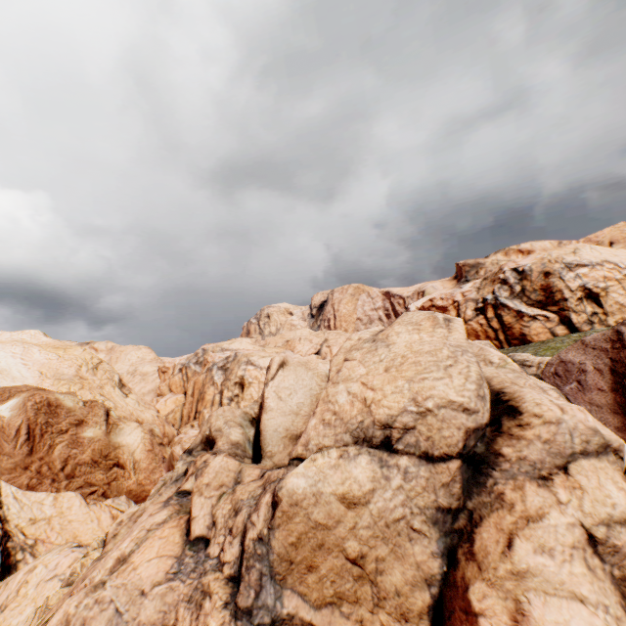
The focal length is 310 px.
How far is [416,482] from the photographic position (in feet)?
12.2

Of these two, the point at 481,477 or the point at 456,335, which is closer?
the point at 481,477

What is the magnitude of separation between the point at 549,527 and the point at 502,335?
2253 inches

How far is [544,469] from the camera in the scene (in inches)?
130

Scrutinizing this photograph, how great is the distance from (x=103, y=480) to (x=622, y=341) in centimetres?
3474

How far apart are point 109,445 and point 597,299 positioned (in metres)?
64.3

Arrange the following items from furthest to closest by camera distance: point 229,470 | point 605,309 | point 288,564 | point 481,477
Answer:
point 605,309 > point 229,470 > point 288,564 > point 481,477

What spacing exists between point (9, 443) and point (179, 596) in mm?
27585

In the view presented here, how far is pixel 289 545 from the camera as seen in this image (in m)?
4.09

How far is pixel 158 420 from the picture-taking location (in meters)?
39.5

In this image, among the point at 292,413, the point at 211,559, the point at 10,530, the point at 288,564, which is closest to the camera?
the point at 288,564

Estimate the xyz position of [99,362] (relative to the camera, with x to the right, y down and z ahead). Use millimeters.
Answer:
(-25584, 5913, 37469)

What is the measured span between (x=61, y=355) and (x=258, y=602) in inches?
1655

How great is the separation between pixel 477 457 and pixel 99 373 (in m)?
42.7

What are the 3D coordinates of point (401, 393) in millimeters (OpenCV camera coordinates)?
(1179, 1075, 4168)

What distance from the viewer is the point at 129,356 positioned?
7956cm

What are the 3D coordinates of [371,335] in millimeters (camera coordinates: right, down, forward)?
(1102, 417, 5926)

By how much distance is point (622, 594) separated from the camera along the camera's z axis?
2.53 m

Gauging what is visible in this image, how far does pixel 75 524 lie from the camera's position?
2312cm

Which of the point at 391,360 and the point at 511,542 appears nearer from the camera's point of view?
the point at 511,542

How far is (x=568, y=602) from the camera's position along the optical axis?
250cm

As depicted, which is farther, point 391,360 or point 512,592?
point 391,360

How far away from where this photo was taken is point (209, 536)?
5.20 meters
